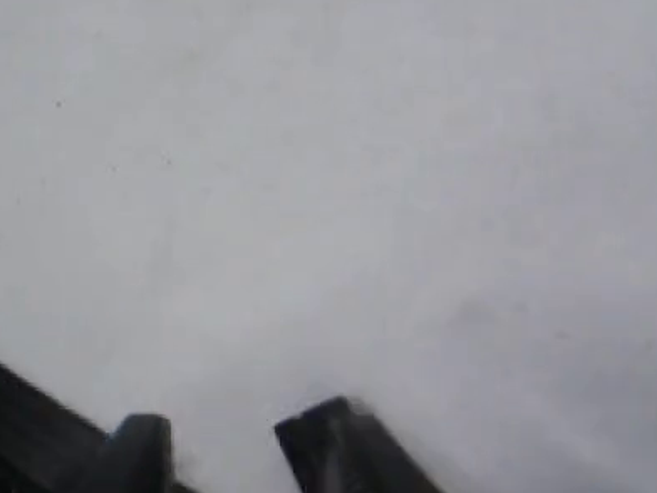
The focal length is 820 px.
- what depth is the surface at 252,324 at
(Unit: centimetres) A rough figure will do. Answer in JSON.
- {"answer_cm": 20}
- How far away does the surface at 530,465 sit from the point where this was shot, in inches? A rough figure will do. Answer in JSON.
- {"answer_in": 7}
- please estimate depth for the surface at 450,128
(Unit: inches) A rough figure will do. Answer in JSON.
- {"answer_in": 8}
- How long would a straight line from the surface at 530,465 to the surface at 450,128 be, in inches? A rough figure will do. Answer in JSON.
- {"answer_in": 3}
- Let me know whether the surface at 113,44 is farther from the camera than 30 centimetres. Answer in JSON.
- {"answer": false}
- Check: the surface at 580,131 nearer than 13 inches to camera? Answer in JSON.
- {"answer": true}
